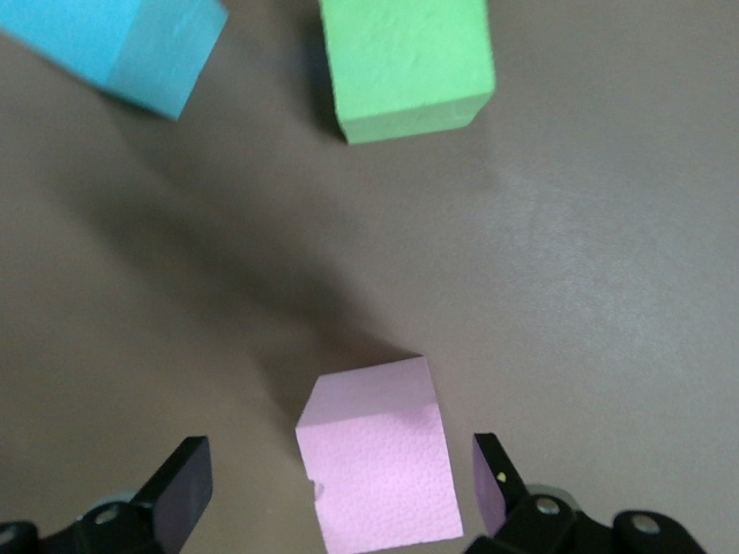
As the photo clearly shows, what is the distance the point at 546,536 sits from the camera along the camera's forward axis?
9.4 centimetres

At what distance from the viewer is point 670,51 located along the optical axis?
210mm

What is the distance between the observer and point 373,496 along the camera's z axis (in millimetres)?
178

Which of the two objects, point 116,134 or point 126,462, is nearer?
point 116,134

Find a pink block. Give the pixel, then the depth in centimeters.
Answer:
[379, 470], 17.7 centimeters

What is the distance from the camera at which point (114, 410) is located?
249 millimetres

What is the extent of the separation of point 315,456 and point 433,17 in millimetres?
173

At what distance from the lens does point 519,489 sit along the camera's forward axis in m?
0.115

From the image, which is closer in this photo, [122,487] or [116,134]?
[116,134]

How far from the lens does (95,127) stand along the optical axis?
0.228 metres

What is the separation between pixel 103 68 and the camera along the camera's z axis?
16.9 centimetres

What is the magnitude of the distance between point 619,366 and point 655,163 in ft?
0.340

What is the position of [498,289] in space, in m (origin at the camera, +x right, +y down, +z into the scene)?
(0.064, 0.005, 0.229)

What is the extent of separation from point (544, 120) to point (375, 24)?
10.0 cm

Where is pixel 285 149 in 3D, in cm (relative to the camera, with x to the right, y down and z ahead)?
(-4.4, -6.6, 22.6)

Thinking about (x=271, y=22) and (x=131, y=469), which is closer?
(x=271, y=22)

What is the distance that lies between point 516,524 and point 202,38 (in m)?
0.232

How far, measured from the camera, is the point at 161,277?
0.779 ft
